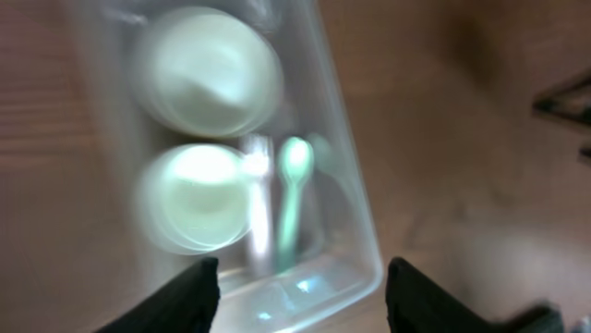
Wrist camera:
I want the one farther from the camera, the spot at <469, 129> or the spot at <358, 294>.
The spot at <469, 129>.
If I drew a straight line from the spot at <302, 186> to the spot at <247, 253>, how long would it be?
10.3 cm.
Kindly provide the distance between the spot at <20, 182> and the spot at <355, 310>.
39.4 cm.
